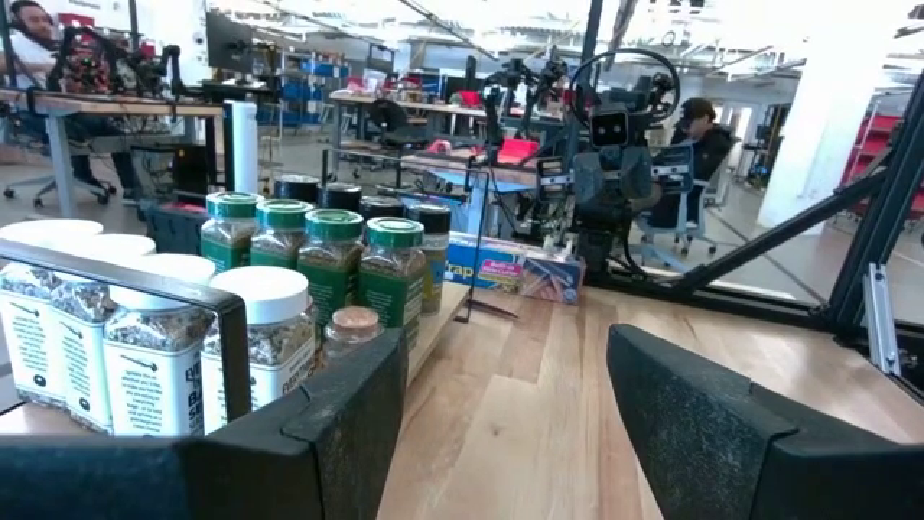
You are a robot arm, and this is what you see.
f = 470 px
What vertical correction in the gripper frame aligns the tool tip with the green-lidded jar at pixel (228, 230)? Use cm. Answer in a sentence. For the arm to point straight at the green-lidded jar at pixel (228, 230), its up/down shift in the end effector's frame is 4.6cm down.
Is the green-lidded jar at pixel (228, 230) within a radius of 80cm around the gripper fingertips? Yes
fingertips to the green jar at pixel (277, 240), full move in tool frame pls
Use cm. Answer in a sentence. In the end effector's own frame, reaching the green jar at pixel (277, 240) takes a move of 15.7cm to the left, 5.2cm down and 25.2cm forward.
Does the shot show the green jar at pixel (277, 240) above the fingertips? Yes.
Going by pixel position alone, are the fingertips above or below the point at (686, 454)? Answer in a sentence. In the picture, the fingertips are above the point at (686, 454).
